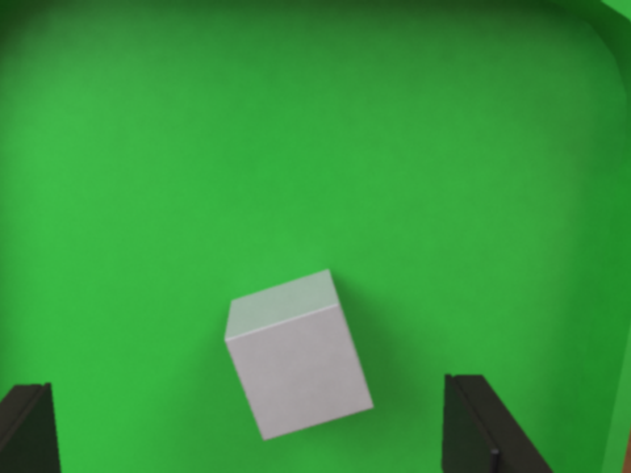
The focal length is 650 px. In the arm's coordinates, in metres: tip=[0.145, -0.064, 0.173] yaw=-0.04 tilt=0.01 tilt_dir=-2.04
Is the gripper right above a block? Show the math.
Block: at (296, 356)
Going straight down, the gripper lands at: (260, 252)
Gap right in the image ≈ 0.012 m
Gap up in the image ≈ -0.026 m
Image right, in the arm's axes = (cos(yaw), sin(yaw)) = (cos(-0.04), sin(-0.04)) = (0.999, -0.040)
Image up, in the arm's axes = (-sin(yaw), cos(yaw)) = (0.040, 0.999)
Move = gap right × image right + gap up × image up = 0.012 × (0.999, -0.040) + (-0.026) × (0.040, 0.999) = (0.011, -0.026) m
New position = tip + move = (0.145, -0.064) + (0.011, -0.026) = (0.156, -0.090) m
Distance to move = √(0.011² + (-0.026)²) = 0.028 m
Lined up (within 0.02 m)? 0.028 ≥ 0.02, so no
